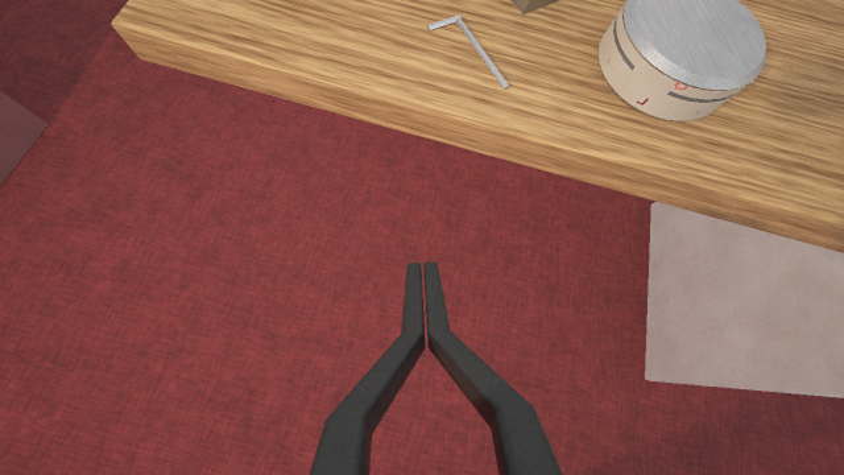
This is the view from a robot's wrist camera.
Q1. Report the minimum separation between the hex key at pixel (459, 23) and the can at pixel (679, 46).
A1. 6.2 cm

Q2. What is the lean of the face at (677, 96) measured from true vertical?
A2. 0 degrees

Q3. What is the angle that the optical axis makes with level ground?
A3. 70 degrees

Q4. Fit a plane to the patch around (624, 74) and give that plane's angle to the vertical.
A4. 0 degrees

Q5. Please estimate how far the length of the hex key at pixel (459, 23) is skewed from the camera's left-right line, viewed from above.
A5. 62 degrees

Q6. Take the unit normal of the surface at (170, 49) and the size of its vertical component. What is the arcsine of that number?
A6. 0 degrees

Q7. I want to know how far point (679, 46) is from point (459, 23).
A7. 12.8 cm

